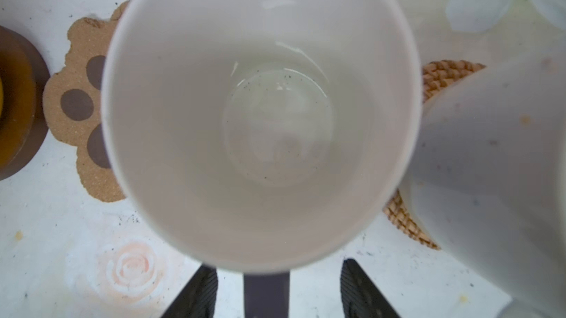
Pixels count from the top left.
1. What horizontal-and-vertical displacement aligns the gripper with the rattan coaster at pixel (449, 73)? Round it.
Centering the claw on the rattan coaster at pixel (449, 73) means moving it 0.11m right and 0.06m up.
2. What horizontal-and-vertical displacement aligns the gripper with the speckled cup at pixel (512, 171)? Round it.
Centering the claw on the speckled cup at pixel (512, 171) means moving it 0.06m right and 0.06m up.
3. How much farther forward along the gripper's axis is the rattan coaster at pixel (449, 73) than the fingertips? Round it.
The along-axis distance from the fingertips to the rattan coaster at pixel (449, 73) works out to 0.08m.
